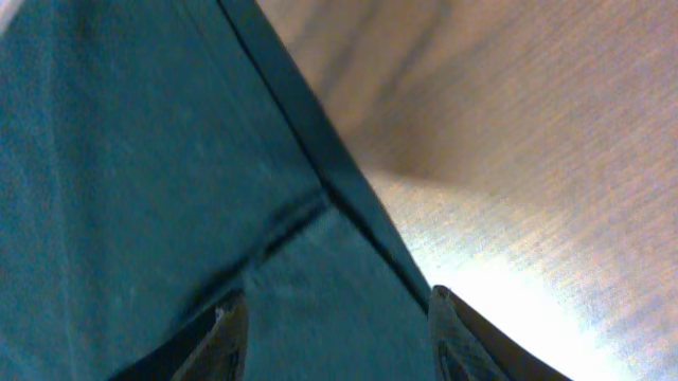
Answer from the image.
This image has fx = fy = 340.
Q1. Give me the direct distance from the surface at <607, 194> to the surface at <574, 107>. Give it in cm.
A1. About 3.5 cm.

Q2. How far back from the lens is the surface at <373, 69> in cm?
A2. About 14.0 cm.

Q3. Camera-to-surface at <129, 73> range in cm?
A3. About 16.9 cm.

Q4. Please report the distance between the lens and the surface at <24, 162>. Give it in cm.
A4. About 19.0 cm.

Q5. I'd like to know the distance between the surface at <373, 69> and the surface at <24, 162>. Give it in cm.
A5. About 19.8 cm.

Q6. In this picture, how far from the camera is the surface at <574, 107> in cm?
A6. About 12.5 cm.

